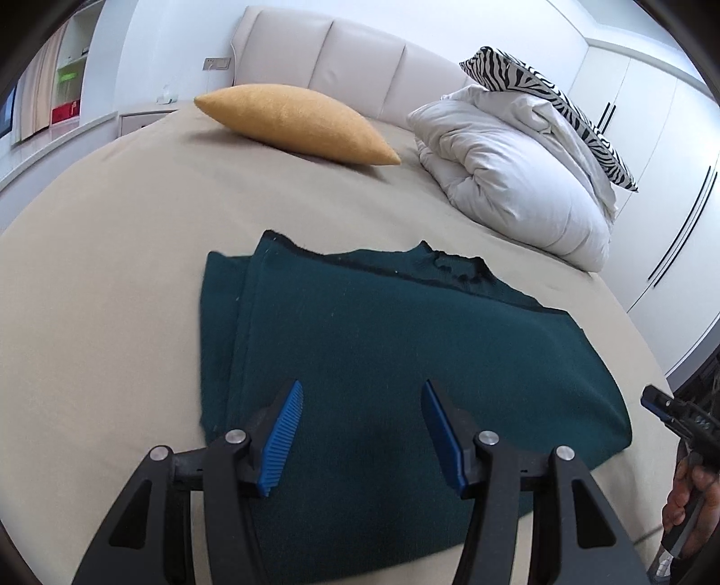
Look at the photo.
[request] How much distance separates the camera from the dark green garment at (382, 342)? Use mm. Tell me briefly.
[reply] The depth is 198 mm.
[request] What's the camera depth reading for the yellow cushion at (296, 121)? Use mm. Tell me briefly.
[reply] Approximately 401 mm.
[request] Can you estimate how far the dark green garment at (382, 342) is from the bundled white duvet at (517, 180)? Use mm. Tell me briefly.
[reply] 457 mm
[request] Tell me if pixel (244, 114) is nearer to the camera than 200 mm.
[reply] no
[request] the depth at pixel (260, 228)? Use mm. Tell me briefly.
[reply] It's roughly 258 mm from the lens.
